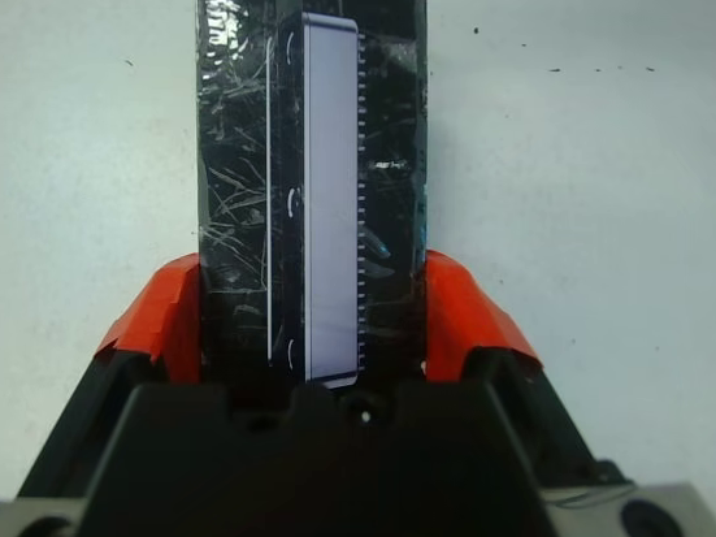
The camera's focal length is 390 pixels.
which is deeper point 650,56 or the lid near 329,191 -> point 650,56
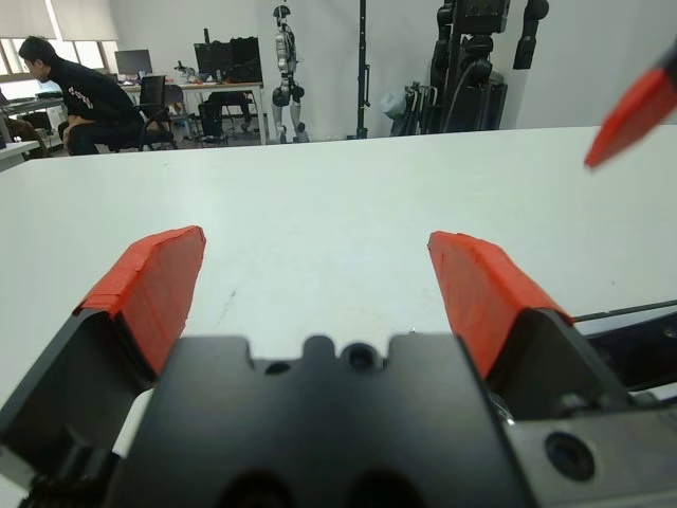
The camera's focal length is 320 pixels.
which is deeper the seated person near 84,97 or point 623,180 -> the seated person near 84,97
